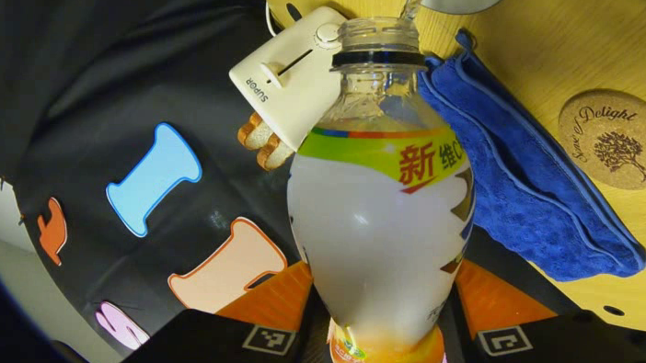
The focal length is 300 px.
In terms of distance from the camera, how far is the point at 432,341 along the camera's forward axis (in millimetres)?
114

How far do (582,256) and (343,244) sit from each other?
410 millimetres

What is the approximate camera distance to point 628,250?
0.200 meters

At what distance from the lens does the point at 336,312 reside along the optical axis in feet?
0.367

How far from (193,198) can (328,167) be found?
2.185ft

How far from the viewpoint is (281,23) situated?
2.121 feet

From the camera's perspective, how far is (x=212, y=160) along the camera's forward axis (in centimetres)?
68.0

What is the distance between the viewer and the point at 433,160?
84mm

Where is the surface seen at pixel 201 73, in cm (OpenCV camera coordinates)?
(-33.7, -30.1, 68.5)

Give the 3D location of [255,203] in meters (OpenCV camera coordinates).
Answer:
(-0.155, 0.060, 0.661)

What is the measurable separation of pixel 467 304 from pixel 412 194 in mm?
58

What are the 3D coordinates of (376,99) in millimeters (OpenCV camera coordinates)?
(17, -30, 92)

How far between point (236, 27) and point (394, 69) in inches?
31.43

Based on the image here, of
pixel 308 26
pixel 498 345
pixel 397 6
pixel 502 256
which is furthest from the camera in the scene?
pixel 502 256

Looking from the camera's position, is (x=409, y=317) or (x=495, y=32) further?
(x=495, y=32)

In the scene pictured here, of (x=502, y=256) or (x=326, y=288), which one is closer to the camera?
(x=326, y=288)

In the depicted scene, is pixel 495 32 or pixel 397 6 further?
pixel 397 6

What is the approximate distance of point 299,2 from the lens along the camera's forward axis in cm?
45.2

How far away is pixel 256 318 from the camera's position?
9.6 cm

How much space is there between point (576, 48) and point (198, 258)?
0.775m

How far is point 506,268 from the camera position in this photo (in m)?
0.583

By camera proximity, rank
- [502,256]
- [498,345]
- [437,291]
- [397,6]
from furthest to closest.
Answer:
[502,256] → [397,6] → [437,291] → [498,345]

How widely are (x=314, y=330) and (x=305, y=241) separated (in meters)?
0.041
